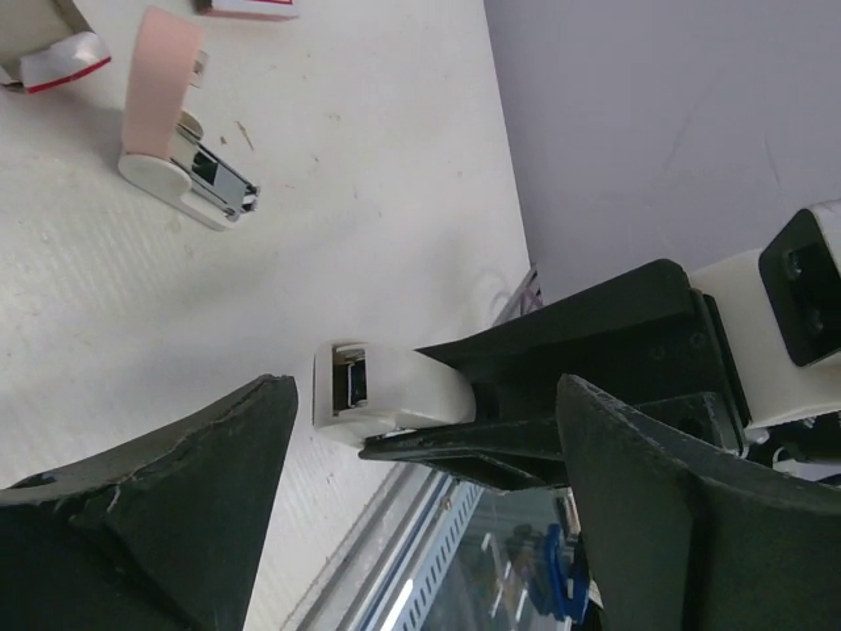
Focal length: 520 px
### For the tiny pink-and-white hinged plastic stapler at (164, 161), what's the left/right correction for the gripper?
About 9.6 cm to the left, I think.

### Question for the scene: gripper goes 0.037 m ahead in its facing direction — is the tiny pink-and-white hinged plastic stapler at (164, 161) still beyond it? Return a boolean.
True

